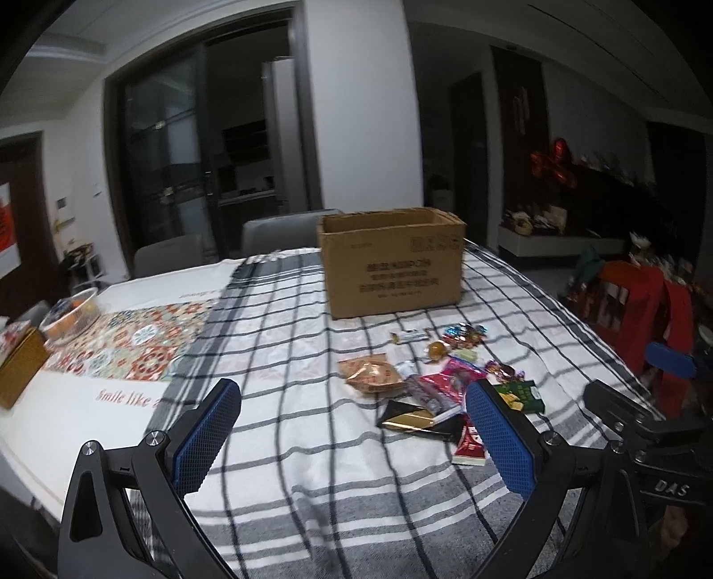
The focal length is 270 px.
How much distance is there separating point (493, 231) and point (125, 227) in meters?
3.38

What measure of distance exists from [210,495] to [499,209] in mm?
2943

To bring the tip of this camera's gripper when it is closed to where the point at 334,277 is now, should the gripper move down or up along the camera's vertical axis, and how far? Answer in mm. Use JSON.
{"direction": "up", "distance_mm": 75}

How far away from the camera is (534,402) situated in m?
0.24

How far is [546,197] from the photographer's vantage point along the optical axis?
2.15 m

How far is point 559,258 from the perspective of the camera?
2283 millimetres

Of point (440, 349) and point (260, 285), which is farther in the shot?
point (260, 285)

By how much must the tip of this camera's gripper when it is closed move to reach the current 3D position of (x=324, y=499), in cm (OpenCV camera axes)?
(-2.5, 14.0, 6.7)

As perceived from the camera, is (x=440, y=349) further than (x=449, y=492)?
Yes

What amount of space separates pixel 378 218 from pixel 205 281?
52.3cm

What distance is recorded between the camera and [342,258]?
16.08 inches

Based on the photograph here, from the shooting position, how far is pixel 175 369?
366 mm

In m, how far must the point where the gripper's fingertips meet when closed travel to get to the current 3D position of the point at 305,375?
0.24

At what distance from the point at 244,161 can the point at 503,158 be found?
320.3 centimetres

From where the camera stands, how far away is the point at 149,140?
1.25m

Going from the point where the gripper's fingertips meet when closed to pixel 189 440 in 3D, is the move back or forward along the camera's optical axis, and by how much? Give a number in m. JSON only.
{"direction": "back", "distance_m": 0.067}

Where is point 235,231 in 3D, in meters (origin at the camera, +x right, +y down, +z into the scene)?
(-1.580, -0.959, 3.338)

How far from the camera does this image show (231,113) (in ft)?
8.99

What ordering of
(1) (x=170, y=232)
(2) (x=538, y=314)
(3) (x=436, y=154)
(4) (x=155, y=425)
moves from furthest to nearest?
1. (3) (x=436, y=154)
2. (1) (x=170, y=232)
3. (2) (x=538, y=314)
4. (4) (x=155, y=425)

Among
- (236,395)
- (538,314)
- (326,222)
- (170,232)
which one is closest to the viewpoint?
(236,395)

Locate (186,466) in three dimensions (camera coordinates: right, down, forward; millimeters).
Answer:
(-49, 48, 59)

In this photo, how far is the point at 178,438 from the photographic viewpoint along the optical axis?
0.207 feet

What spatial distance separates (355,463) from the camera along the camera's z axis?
0.754 ft

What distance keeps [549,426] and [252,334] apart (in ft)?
1.50

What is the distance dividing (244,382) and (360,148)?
1.44m

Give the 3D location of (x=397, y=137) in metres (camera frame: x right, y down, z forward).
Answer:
(0.251, -0.948, 1.349)

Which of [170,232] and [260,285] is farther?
[170,232]
